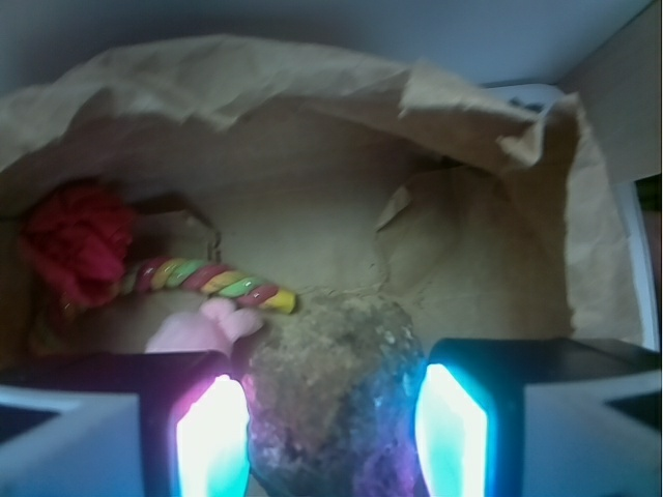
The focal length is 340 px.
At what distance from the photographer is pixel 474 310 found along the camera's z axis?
205 mm

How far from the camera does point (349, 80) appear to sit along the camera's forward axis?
0.093 metres

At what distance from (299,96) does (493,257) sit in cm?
15.2

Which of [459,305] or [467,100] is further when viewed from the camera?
[459,305]

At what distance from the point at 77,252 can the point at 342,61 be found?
5.96 inches

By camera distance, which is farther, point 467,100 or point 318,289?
point 318,289

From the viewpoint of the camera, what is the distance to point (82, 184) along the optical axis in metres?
0.162

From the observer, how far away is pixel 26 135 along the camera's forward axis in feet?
0.305

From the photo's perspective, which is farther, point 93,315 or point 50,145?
point 93,315

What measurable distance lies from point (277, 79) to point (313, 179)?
104 millimetres

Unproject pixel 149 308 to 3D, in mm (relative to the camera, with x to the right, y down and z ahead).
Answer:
(-100, 33, 203)

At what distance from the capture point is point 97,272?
16.5 centimetres

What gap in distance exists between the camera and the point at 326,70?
93 millimetres

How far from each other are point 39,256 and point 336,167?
161mm

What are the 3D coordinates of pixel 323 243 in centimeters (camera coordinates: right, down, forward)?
(0.5, -0.5, 20.6)

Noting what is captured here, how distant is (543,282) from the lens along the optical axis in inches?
6.69

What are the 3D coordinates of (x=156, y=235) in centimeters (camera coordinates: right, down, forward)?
(-9.3, -1.0, 19.9)

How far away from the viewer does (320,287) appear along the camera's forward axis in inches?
8.11

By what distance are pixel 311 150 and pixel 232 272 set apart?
82 millimetres

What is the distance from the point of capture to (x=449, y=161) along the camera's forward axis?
200 millimetres

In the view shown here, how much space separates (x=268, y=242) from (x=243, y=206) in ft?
0.086
